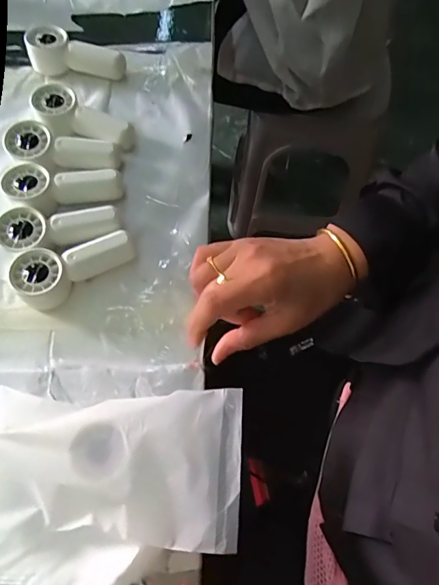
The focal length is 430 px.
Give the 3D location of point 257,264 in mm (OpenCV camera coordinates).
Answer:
(28, -21, 318)

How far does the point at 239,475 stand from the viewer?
306mm

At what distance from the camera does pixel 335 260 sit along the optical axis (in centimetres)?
34.7

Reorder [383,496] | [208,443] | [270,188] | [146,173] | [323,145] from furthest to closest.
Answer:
1. [270,188]
2. [323,145]
3. [146,173]
4. [208,443]
5. [383,496]

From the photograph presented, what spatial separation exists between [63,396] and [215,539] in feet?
0.547

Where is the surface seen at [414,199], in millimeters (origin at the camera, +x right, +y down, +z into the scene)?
(151, -72, 335)

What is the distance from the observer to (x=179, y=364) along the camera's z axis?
1.233 ft

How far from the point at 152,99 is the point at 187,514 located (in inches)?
16.95

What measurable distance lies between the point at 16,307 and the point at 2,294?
0.019 m

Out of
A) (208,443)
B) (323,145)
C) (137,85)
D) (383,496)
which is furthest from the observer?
(323,145)

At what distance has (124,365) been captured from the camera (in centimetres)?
37.5

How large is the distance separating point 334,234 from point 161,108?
269mm

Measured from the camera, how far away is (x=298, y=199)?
1309mm

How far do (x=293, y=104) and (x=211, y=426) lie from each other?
635mm

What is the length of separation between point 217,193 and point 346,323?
1.019 m

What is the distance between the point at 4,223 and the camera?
0.394 m

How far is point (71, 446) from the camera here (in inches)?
12.44

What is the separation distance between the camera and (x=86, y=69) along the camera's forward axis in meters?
0.498

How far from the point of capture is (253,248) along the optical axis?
33.4cm

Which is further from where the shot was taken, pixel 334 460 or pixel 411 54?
pixel 411 54

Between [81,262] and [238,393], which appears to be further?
[81,262]

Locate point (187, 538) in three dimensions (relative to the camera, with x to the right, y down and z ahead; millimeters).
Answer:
(-22, 165, 290)

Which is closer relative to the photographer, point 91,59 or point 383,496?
point 383,496
